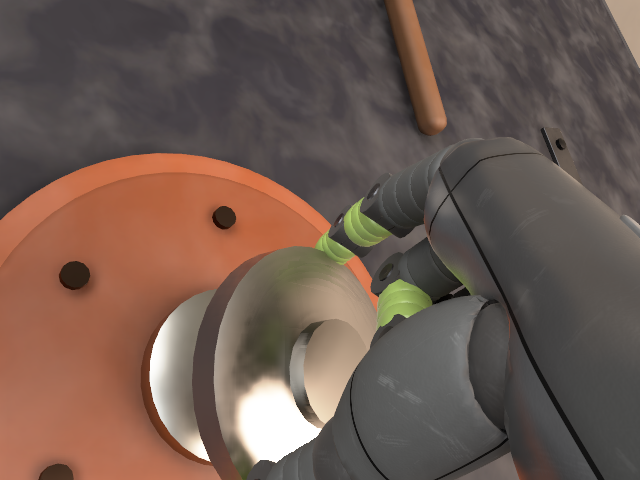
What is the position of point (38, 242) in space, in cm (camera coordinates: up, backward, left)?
(-0.1, -24.6, 12.1)

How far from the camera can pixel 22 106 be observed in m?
0.281

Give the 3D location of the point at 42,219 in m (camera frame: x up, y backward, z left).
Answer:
(0.009, -0.252, 0.122)

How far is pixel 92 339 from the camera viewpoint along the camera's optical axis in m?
0.244

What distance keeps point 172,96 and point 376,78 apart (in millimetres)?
181

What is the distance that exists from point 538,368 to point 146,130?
278 mm

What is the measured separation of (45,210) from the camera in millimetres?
254

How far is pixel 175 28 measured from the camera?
0.354 metres

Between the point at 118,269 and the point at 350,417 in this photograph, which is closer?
the point at 350,417

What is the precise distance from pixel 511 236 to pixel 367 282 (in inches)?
9.71

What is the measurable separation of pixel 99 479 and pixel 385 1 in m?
0.421

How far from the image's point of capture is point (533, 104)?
1.919 ft

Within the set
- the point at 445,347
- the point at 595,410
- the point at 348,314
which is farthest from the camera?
the point at 348,314

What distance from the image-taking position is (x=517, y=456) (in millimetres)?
86

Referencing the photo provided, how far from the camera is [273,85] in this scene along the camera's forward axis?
38.4cm

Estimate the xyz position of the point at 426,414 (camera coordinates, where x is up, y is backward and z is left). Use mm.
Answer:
(-30, -98, -18)

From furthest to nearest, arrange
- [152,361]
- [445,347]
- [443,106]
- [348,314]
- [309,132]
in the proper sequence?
[443,106], [309,132], [152,361], [348,314], [445,347]

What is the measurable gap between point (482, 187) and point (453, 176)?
0.013 metres

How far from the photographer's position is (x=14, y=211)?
9.76 inches

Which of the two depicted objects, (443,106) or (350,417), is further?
(443,106)

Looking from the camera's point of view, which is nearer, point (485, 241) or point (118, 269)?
point (485, 241)

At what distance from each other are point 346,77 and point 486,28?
9.27 inches

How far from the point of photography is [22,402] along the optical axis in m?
0.221
